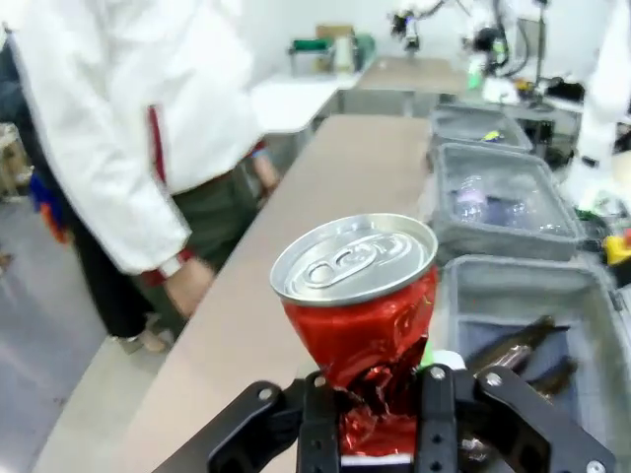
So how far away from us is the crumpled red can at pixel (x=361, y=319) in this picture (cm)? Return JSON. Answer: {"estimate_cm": 8.9}
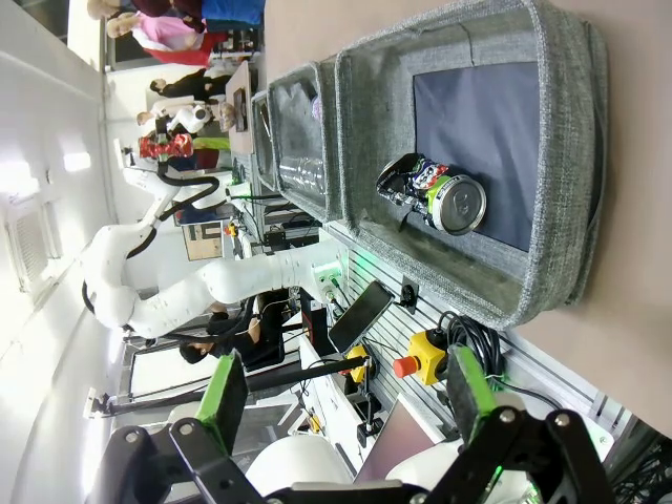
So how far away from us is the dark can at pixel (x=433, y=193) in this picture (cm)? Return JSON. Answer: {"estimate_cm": 34.0}
